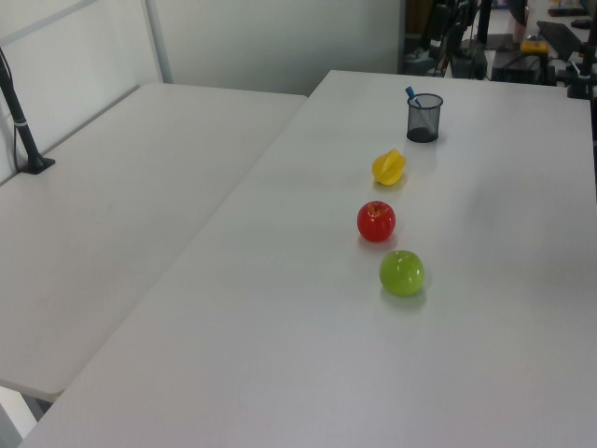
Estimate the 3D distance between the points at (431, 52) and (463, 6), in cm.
10.4
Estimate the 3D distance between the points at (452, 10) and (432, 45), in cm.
7.2
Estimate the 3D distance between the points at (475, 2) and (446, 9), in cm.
12.4
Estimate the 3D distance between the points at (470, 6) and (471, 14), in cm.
1.8
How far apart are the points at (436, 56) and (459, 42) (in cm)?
9.3
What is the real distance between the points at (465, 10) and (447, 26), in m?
0.055
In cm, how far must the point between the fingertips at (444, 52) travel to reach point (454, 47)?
4.3
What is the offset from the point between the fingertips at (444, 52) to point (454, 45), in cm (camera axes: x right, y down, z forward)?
2.8, -2.3, 2.5
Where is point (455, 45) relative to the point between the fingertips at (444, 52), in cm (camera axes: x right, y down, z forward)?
2.9, -2.3, 2.4
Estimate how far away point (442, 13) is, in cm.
106.0
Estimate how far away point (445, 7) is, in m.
1.057
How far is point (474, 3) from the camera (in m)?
1.139
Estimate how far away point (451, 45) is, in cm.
119.1
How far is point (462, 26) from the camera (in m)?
1.163
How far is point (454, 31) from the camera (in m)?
1.175
